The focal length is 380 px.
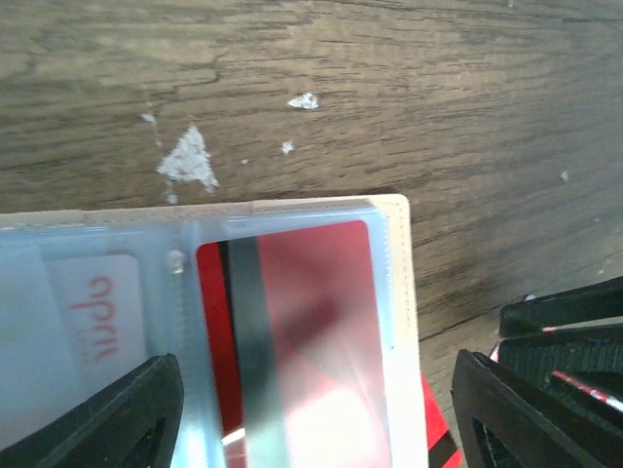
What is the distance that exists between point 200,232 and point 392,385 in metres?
0.083

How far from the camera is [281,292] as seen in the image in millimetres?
110

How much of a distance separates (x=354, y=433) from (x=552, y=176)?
5.89 inches

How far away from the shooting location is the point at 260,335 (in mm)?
107

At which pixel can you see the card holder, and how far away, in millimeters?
[398, 293], 133 millimeters

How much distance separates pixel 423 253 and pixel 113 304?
10.6 cm

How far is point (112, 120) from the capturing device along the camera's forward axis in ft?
0.326

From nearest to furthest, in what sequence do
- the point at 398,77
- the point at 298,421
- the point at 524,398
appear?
the point at 524,398, the point at 298,421, the point at 398,77

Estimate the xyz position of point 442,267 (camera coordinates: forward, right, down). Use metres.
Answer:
(0.151, 0.050, 0.012)

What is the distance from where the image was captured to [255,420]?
0.350 feet

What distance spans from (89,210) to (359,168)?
8.4cm

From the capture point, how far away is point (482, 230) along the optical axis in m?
0.161

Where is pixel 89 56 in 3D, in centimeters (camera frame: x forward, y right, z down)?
(9.7, -5.8, -4.6)

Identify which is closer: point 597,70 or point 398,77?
point 398,77

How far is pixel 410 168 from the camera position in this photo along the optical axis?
0.143 meters

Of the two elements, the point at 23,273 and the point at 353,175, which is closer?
the point at 23,273

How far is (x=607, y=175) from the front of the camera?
203mm

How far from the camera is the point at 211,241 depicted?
0.334 ft
